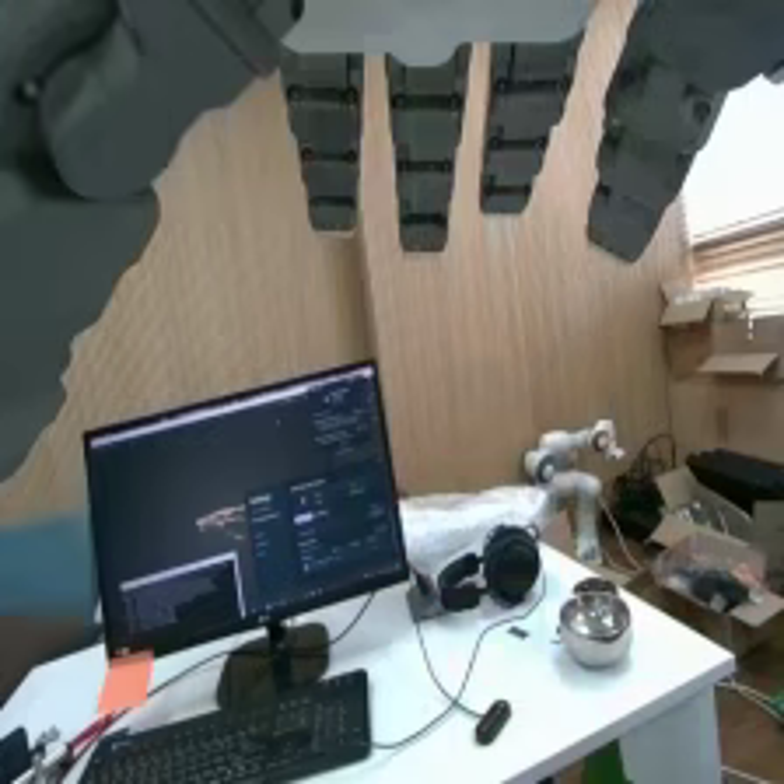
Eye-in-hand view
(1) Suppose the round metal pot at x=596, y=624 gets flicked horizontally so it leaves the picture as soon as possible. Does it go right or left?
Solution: Right.
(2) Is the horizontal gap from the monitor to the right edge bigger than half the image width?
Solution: Yes.
